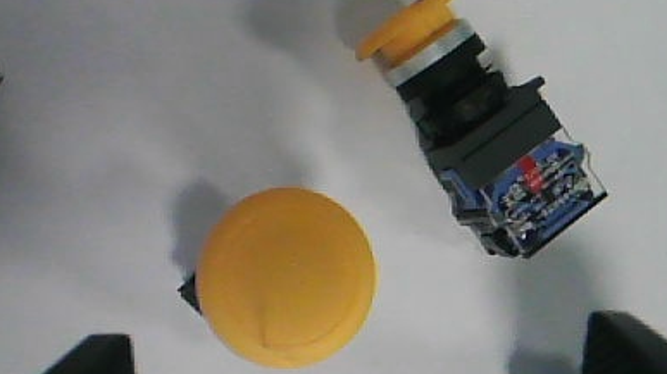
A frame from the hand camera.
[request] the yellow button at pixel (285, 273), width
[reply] about 3.8 cm
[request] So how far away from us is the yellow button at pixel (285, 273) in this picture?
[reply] about 18.3 cm
